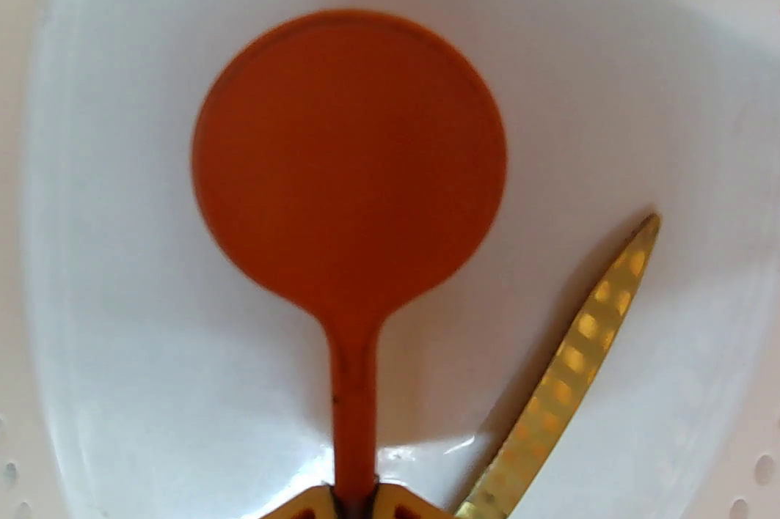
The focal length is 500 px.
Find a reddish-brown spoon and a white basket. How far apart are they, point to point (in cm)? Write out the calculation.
Reddish-brown spoon: pixel (348, 162), depth: about 6.4 cm
White basket: pixel (88, 399), depth: about 10.5 cm
Difference across the image: about 8.0 cm
Depth difference = 10.5 - 6.4 = 4.1 cm
Straight-line distance = sqrt(difference across the image^2 + depth difference^2) = sqrt(8.0^2 + 4.1^2) = 9.0 cm
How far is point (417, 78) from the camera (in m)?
0.062
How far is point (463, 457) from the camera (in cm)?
10.1
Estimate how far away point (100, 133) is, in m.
0.089
